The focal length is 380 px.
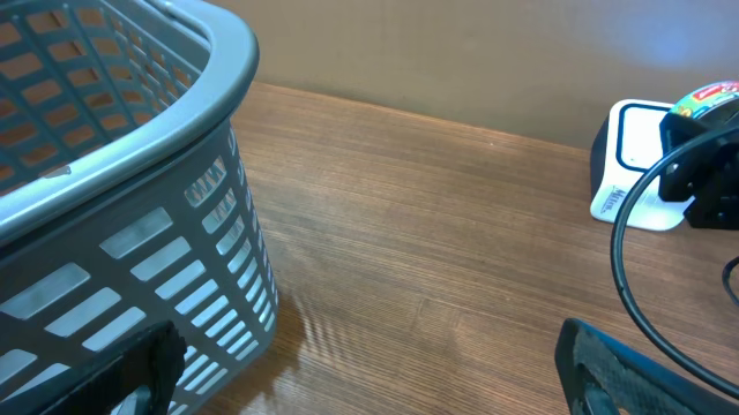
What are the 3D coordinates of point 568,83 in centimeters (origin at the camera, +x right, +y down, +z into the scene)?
(24.8, -15.6, 46.5)

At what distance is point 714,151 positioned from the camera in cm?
25.4

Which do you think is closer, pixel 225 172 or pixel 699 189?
pixel 225 172

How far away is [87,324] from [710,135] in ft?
1.248

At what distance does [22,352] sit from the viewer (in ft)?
0.484

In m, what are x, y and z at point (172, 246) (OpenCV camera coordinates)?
(-0.093, 0.018, 0.175)

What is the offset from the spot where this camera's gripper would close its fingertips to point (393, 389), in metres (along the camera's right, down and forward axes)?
(0.021, 0.126, 0.233)

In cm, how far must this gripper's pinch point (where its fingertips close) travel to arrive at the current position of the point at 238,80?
10.5

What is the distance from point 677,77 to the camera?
0.417m

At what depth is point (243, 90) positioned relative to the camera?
0.462 ft

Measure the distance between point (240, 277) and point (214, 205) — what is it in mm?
71

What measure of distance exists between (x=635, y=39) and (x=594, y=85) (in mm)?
63

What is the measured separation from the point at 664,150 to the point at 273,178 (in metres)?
0.424

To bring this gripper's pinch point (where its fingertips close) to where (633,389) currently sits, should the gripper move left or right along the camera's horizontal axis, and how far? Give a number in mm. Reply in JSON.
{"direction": "right", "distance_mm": 49}

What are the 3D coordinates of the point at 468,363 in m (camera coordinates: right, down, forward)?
(0.089, 0.141, 0.339)

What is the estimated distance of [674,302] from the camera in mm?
363

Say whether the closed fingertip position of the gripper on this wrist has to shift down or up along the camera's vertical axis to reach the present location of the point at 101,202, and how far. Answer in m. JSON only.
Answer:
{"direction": "up", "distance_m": 0.036}

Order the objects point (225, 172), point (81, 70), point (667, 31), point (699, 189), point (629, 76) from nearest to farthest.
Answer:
point (225, 172)
point (699, 189)
point (81, 70)
point (667, 31)
point (629, 76)

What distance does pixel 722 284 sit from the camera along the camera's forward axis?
1.221 ft

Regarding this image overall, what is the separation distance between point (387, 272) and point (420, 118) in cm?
26.4

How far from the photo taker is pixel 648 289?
0.373m

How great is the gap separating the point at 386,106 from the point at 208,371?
0.450 meters

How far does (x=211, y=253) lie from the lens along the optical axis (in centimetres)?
19.8

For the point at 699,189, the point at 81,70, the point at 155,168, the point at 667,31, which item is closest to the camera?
the point at 155,168

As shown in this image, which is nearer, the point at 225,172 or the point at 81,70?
the point at 225,172

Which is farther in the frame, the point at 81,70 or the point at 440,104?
the point at 440,104

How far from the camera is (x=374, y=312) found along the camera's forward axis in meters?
0.373
